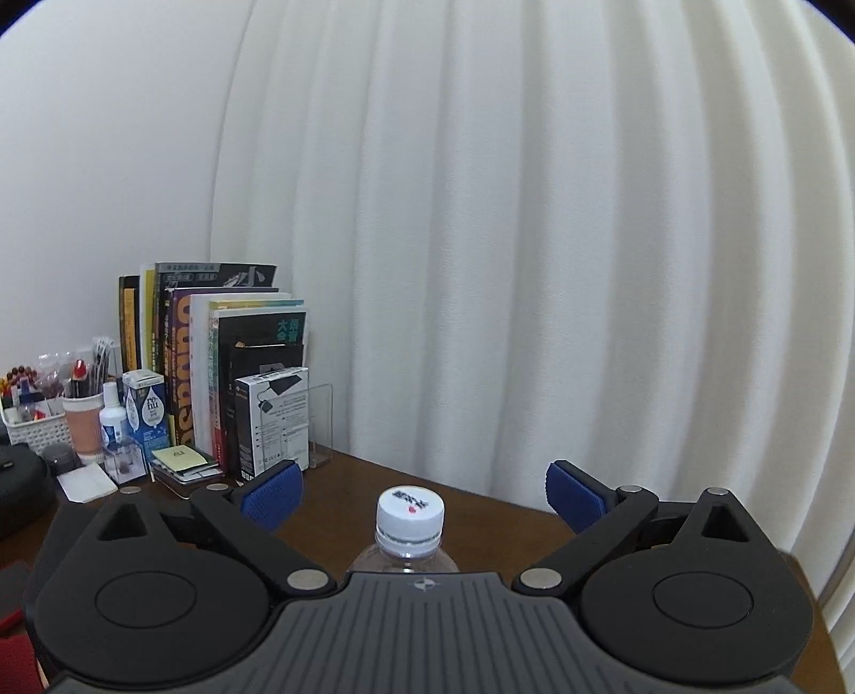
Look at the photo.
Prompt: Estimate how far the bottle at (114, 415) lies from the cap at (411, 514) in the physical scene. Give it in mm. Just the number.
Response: 516

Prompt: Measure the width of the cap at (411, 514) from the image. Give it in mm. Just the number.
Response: 28

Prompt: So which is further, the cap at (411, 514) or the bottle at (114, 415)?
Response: bottle

